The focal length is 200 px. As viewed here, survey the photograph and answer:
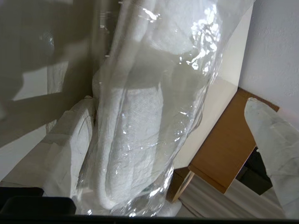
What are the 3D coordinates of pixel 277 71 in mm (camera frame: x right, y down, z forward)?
(316, -99, 488)

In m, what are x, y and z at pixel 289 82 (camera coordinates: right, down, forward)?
(0.351, -0.075, 0.497)

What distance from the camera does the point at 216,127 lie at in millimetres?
725

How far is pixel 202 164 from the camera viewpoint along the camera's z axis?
2.331 ft

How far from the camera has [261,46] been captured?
43.2 cm

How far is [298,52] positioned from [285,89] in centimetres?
19.0

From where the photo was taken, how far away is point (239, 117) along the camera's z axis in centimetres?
70.5

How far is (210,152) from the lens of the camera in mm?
710

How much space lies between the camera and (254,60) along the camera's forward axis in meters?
0.504

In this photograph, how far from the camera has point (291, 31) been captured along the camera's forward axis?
34.7 cm

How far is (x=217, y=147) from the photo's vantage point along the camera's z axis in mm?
706

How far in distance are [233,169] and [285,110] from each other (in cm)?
26.5

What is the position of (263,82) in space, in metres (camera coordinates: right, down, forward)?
(0.335, -0.086, 0.584)

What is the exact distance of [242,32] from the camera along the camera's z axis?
355mm
